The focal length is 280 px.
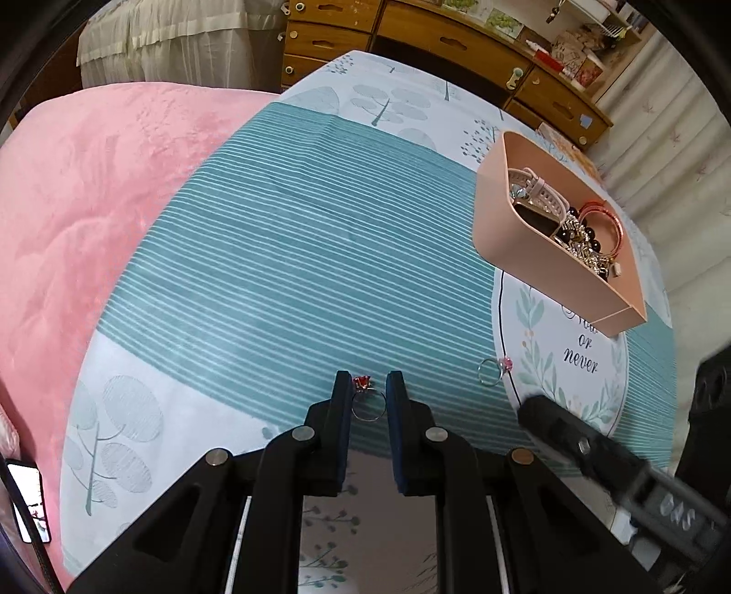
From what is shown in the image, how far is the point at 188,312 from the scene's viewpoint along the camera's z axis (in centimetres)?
12.7

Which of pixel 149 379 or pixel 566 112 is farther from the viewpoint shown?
pixel 566 112

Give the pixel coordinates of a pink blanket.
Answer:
(82, 219)

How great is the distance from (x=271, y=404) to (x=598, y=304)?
24.1 cm

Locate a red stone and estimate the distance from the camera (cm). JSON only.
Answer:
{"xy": [367, 401], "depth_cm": 13.4}

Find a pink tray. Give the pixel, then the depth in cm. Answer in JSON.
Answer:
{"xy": [516, 238], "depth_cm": 15.1}

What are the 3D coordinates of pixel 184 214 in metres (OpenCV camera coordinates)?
(-0.113, -0.061, 0.144)

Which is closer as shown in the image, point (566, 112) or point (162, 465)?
point (162, 465)

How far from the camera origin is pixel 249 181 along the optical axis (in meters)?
0.162

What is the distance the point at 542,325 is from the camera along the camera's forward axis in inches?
6.90

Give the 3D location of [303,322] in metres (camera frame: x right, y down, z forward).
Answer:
(-0.031, 0.006, 0.140)

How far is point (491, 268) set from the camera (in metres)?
0.180

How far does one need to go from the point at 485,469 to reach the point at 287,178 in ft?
0.619

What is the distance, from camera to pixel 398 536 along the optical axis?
0.112 meters

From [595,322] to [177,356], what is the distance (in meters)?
0.309

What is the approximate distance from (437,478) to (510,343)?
12.5cm

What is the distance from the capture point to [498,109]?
0.292 metres

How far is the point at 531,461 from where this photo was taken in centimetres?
6.1

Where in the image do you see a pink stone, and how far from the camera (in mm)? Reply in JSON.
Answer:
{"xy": [492, 368], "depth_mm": 155}

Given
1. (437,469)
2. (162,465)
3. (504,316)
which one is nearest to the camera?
(437,469)

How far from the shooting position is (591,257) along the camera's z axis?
19.5 centimetres

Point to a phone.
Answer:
(32, 497)
